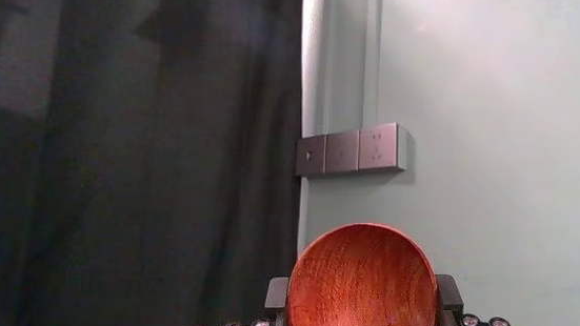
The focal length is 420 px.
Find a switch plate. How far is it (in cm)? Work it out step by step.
Location: (341, 155)
Endpoints: (341, 133), (341, 172)
Apparent size = 172 - 133 = 39 px
Physical size ≈ 8.4 cm
Depth = focal length · physical size / apparent size = 420 · 8.4 / 39 = 90.5 cm
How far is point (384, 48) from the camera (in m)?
0.912
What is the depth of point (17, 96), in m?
0.673
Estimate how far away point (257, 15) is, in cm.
99.4
